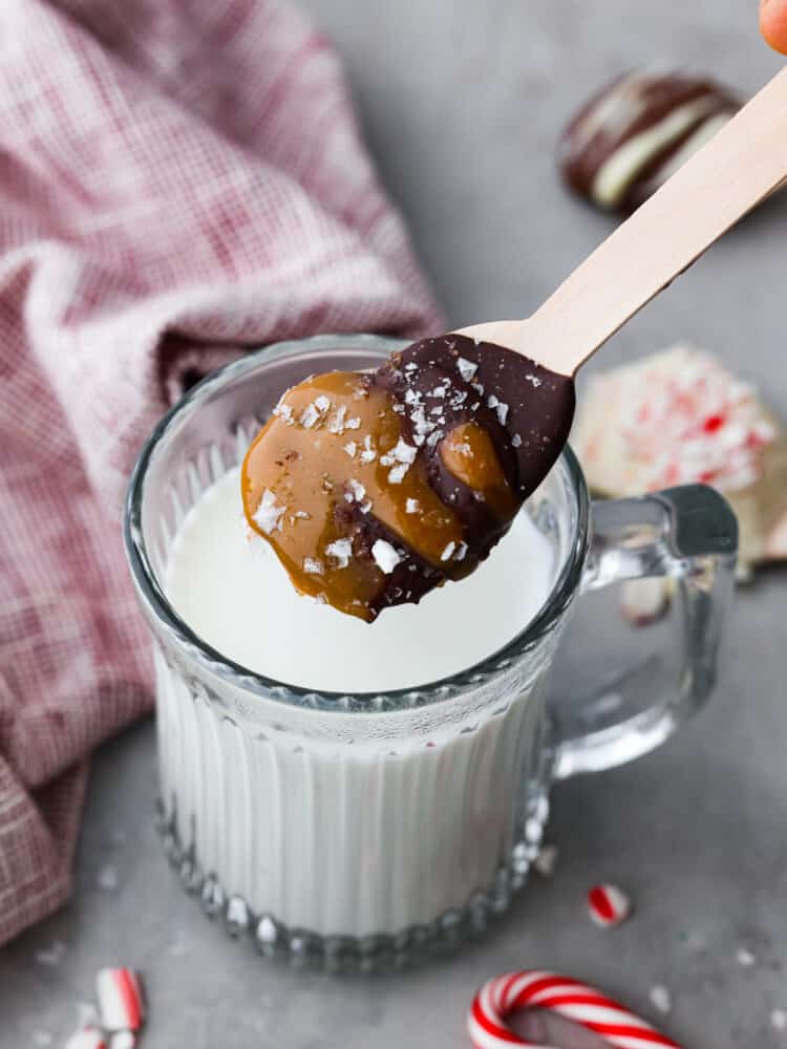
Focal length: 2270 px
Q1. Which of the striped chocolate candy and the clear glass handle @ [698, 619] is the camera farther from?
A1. the striped chocolate candy

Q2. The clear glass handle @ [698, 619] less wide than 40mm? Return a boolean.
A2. true

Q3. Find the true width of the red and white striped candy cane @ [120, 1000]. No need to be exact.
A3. roughly 8mm

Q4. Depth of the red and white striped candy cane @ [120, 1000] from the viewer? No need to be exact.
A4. roughly 431mm

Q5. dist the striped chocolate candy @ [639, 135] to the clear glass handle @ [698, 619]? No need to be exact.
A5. roughly 157mm

